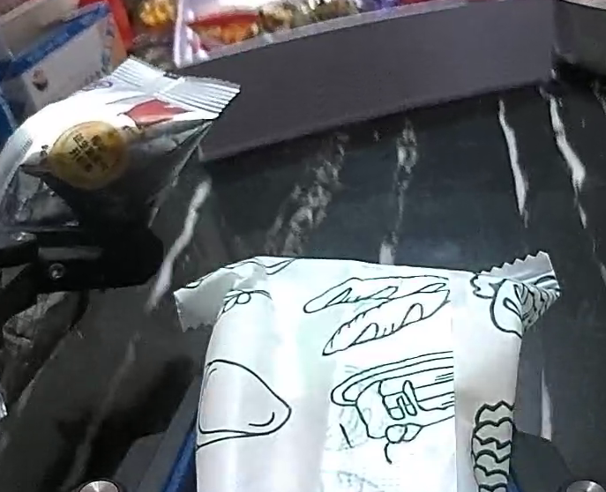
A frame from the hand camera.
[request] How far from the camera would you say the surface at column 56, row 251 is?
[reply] 0.138 metres
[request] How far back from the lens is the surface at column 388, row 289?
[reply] 0.103 metres
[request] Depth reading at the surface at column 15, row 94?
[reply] 0.345 metres
